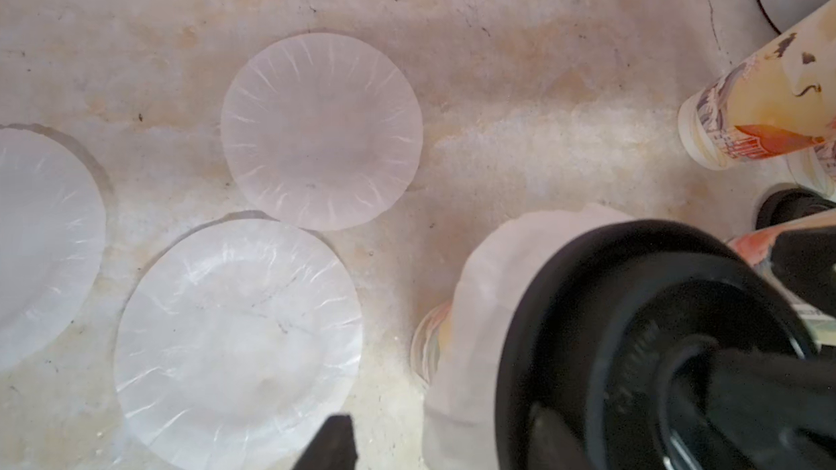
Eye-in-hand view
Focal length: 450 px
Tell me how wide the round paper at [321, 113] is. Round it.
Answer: 12 cm wide.
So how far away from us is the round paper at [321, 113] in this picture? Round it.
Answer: About 28 cm from the camera.
